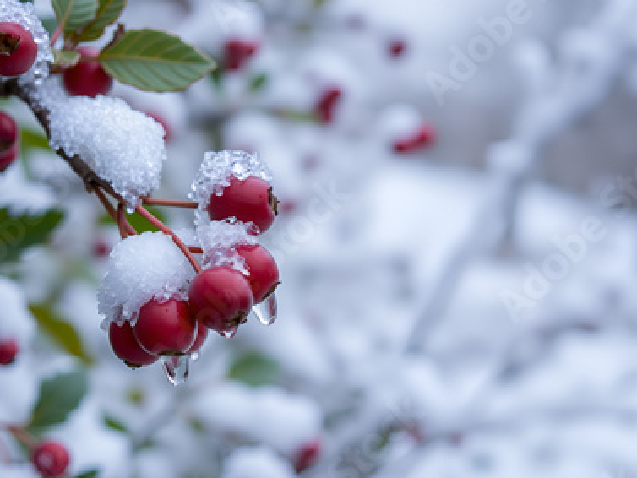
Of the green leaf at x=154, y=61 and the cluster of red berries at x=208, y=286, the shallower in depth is the cluster of red berries.
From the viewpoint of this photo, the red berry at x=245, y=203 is 134 mm away.
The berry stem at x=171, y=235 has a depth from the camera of 131 mm.
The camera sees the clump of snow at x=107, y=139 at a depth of 141 mm.
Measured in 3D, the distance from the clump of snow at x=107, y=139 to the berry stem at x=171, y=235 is 21 mm.
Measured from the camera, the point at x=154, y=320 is 129 mm away.
